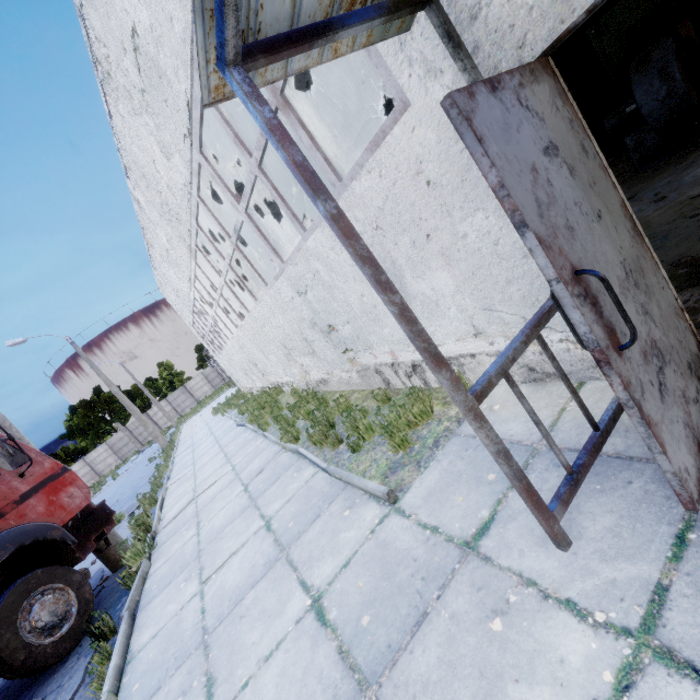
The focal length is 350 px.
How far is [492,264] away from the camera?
3.01 meters

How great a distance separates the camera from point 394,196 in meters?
3.33

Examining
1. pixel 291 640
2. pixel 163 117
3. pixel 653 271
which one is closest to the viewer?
pixel 653 271

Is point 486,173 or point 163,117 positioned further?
point 163,117

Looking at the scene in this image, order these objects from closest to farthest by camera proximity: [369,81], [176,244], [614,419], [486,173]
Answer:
[486,173] → [614,419] → [176,244] → [369,81]

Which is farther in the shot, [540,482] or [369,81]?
[369,81]

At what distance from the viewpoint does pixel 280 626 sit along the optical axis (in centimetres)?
290

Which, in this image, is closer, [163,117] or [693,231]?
[693,231]

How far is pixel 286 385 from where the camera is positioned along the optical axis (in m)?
11.9

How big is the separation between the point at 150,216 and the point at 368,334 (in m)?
9.23

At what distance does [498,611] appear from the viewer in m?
1.94

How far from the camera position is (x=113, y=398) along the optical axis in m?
46.2

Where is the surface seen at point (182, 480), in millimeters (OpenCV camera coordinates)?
(-5243, 4082, 10930)

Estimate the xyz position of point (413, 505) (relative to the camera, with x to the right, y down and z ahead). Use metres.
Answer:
(0.57, 1.39, 3.12)

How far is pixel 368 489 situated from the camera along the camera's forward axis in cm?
365

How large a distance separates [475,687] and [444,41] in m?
3.54

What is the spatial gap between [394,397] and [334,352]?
1.81 metres

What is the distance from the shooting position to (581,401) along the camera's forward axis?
2.20 m

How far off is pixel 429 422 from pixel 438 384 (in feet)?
2.70

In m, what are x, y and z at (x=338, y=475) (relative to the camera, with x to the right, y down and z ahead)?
(-0.14, 1.53, 4.27)

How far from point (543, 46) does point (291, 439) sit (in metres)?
6.24

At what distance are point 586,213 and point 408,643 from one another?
2.60 meters

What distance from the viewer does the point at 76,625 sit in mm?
5195
